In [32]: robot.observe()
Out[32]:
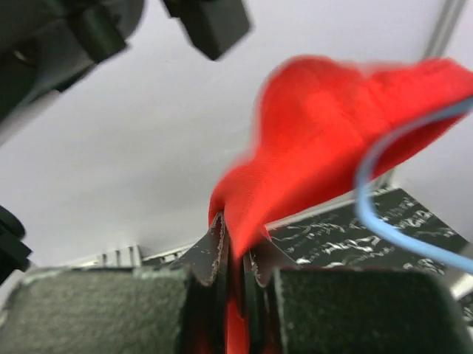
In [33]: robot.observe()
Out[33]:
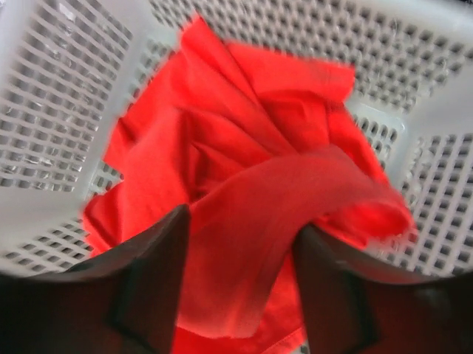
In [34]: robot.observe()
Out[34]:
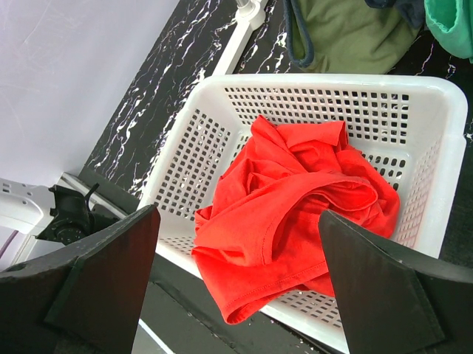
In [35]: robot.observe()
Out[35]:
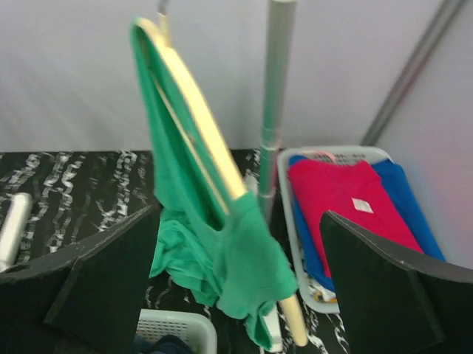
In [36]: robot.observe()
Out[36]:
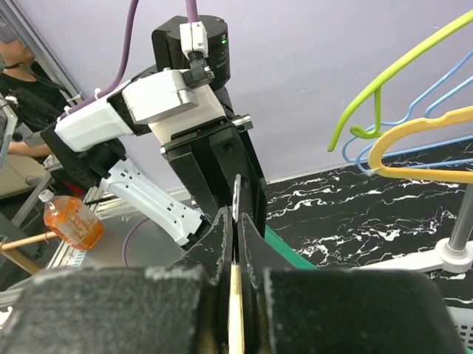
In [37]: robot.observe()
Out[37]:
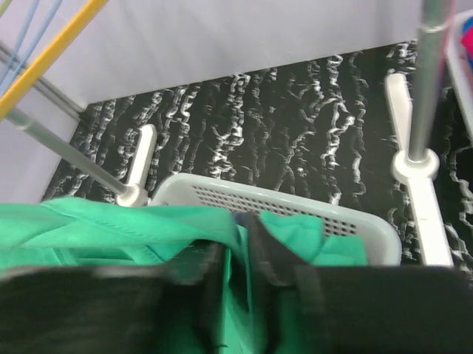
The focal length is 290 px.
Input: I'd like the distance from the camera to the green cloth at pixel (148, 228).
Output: Around 11.7 centimetres.
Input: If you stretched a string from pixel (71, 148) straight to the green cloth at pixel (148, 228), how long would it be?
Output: Around 42.2 centimetres.
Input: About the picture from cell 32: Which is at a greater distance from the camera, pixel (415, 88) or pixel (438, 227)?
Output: Pixel (438, 227).
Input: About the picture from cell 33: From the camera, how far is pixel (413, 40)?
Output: Around 19.1 centimetres.
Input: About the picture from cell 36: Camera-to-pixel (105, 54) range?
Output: Around 65.9 centimetres.
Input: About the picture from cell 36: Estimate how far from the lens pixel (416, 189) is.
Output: Around 65.7 centimetres.
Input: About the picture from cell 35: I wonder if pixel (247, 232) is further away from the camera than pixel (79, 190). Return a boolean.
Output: False
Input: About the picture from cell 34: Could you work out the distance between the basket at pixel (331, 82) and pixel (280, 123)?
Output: Around 11.7 centimetres.
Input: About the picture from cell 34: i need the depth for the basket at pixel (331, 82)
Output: Around 32.9 centimetres.
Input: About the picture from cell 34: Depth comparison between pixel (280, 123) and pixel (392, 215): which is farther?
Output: Pixel (280, 123).
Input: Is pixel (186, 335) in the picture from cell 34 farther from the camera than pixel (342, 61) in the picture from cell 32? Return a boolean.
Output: False
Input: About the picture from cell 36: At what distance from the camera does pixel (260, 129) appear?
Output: Around 78.6 centimetres.
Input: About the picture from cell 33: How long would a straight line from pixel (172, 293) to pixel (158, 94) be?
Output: Around 18.2 centimetres.
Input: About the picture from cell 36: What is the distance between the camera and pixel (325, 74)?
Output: Around 68.3 centimetres.
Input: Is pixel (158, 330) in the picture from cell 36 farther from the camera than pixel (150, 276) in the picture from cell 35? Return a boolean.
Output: False
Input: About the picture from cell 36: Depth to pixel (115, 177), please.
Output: Around 51.3 centimetres.
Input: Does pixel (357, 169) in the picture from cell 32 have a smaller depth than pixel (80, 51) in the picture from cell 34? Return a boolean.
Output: True
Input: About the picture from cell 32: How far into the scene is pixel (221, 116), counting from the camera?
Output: Around 56.1 centimetres.
